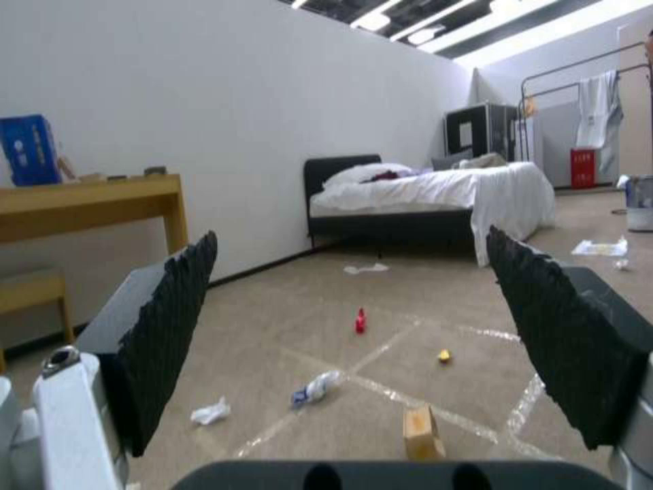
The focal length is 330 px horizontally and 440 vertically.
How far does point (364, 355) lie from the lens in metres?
1.480

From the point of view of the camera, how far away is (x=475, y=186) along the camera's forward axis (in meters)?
2.379

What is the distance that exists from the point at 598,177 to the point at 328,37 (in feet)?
15.646

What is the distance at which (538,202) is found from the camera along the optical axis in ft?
10.153

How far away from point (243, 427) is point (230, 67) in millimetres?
2767

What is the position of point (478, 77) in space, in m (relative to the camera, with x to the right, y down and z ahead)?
(3.032, -2.526, 6.597)

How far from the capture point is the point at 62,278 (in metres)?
2.100

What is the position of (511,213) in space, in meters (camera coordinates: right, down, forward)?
(1.484, -0.194, 2.647)

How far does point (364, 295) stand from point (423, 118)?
4.014 metres

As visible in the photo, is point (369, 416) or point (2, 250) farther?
point (2, 250)

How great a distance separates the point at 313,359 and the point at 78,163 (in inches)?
82.03

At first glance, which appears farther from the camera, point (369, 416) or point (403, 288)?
point (403, 288)

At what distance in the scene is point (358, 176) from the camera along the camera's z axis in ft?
12.175

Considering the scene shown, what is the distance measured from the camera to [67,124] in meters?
2.315

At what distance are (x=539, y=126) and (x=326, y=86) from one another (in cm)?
407.1

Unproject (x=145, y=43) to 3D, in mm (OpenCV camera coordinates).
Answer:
(-1471, -1228, 2665)

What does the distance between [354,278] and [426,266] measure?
0.587 metres

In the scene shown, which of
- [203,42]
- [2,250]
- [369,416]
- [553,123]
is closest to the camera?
[369,416]

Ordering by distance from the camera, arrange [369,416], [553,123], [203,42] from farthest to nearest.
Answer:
1. [553,123]
2. [203,42]
3. [369,416]

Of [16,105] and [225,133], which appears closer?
[16,105]

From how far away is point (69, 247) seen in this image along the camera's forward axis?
232.0cm

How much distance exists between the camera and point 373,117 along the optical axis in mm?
4660

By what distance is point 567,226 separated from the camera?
315.1cm
